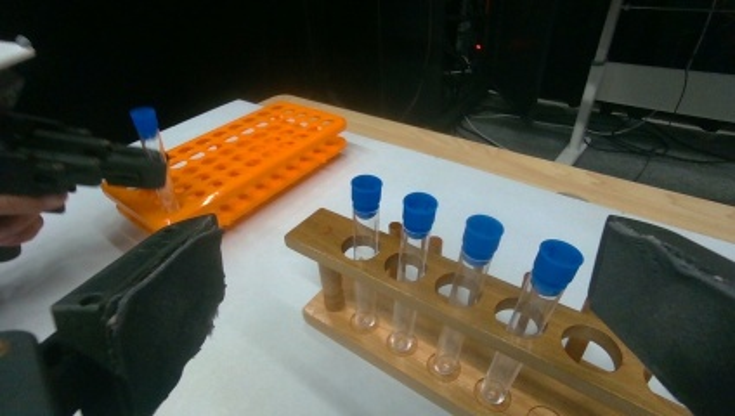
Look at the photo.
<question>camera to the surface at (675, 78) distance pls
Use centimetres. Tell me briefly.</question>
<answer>In camera coordinates, the surface at (675, 78) has a depth of 130.6 cm.</answer>
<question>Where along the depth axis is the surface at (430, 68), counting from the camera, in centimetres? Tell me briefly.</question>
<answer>From where the picture was taken, the surface at (430, 68) is about 157.6 cm away.</answer>
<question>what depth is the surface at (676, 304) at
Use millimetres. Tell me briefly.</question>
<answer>From the viewpoint of this photo, the surface at (676, 304) is 66 mm away.</answer>
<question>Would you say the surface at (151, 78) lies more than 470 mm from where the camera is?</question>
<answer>yes</answer>
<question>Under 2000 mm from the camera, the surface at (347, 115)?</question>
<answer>yes</answer>
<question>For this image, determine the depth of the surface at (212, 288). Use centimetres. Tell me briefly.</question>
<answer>From the lens, the surface at (212, 288) is about 8.1 cm away.</answer>
